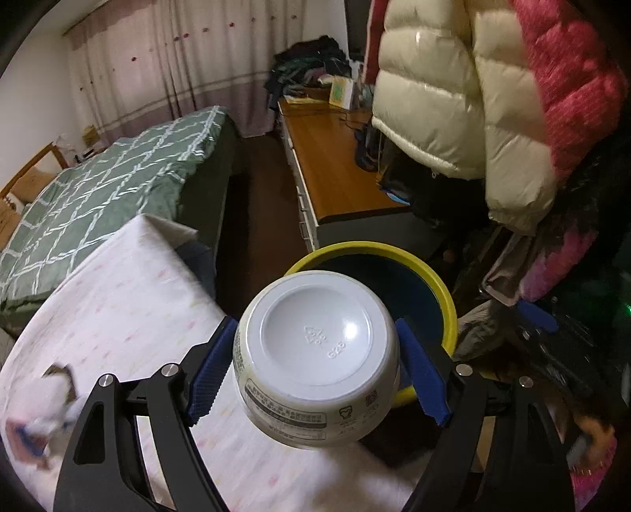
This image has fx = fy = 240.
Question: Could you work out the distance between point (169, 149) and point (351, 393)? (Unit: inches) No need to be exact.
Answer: 54 in

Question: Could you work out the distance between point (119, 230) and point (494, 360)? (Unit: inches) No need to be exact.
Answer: 40 in

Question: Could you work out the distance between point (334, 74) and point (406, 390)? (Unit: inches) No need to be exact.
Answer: 77 in

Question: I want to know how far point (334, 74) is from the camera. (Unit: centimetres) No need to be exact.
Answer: 142 cm

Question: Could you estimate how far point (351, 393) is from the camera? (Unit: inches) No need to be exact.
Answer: 3 in

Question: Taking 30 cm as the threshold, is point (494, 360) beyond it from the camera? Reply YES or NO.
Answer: YES

